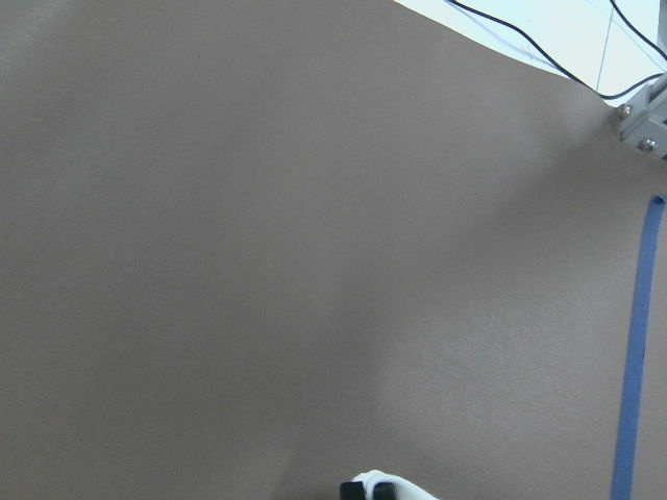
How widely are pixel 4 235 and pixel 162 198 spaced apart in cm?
6.6

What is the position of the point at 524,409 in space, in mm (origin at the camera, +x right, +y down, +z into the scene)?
(88, 72, 223)

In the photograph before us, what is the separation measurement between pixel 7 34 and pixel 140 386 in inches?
7.80

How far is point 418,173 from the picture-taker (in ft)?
0.88

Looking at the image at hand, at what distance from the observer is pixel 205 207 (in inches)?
9.12

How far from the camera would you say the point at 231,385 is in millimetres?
200

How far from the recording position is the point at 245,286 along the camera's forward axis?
21.9cm

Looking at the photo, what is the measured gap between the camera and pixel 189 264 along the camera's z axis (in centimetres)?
21.8

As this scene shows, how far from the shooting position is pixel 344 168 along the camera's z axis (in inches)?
10.18

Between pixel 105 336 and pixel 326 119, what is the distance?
0.16 meters

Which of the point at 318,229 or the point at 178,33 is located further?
the point at 178,33

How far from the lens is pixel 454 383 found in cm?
22.1

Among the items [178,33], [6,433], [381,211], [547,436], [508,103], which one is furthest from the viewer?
[508,103]

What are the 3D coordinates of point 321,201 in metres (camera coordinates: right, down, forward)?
(-0.006, -0.026, 0.247)

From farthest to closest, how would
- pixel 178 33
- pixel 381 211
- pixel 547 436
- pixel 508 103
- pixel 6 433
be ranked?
pixel 508 103
pixel 178 33
pixel 381 211
pixel 547 436
pixel 6 433

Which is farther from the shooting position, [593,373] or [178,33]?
[178,33]

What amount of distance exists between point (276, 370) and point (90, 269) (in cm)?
9.1

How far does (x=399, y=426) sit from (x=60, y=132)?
208 mm

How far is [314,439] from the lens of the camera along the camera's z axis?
198 mm

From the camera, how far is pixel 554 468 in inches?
8.43

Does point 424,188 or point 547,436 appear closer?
point 547,436

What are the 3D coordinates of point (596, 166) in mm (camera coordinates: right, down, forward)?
(162, -54, 299)

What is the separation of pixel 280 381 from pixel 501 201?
15.8cm
